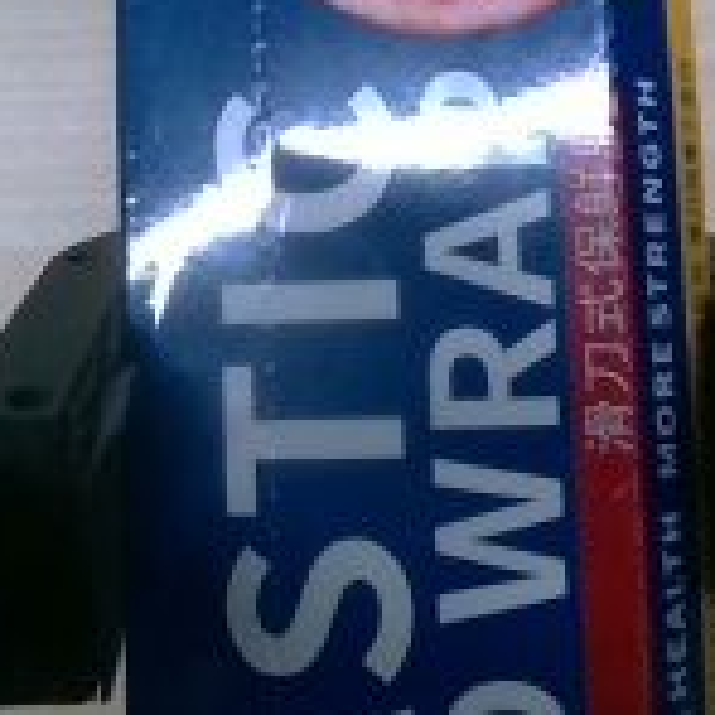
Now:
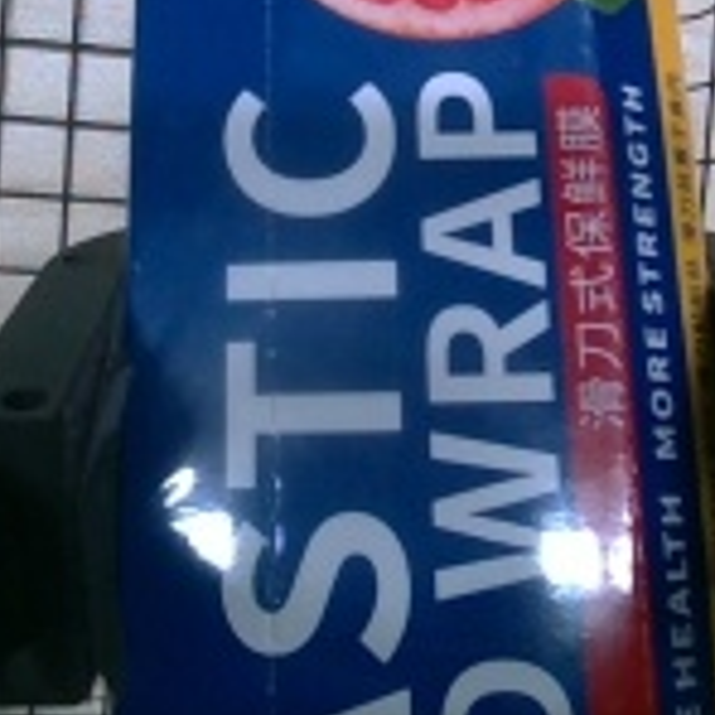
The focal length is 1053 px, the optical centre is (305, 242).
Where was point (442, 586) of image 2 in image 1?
moved
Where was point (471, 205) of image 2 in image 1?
moved
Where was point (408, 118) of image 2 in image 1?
moved
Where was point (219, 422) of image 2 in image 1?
moved
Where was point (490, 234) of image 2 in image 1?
moved
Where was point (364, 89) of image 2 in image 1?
moved
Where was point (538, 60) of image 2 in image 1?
moved
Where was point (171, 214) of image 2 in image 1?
moved
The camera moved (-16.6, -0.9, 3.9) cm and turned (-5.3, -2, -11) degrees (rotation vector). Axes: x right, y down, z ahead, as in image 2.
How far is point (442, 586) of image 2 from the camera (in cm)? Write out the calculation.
In image 1: it moved, so can't triangulate
Estimated depth ≈ 7.1 cm
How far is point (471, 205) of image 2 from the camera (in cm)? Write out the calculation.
In image 1: it moved, so can't triangulate
Estimated depth ≈ 7.7 cm
